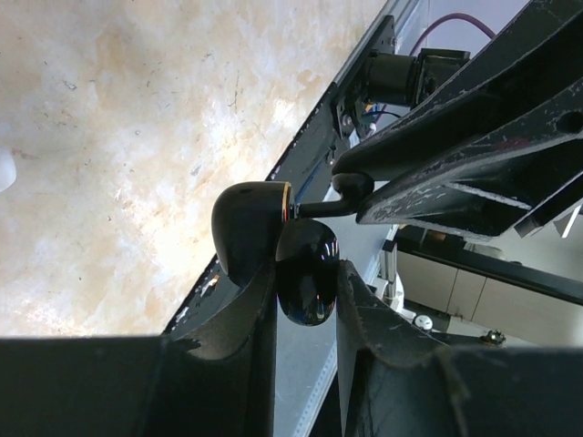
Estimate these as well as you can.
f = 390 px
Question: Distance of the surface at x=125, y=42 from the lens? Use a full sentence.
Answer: The camera is separated from the surface at x=125, y=42 by 21.1 cm.

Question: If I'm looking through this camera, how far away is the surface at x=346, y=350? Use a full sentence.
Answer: Seen from the camera, the surface at x=346, y=350 lies at a depth of 10.4 cm.

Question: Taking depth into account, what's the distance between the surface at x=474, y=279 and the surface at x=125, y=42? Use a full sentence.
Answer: The 3D distance between the surface at x=474, y=279 and the surface at x=125, y=42 comes to 487.5 cm.

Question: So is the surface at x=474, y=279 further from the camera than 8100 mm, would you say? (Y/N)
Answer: N

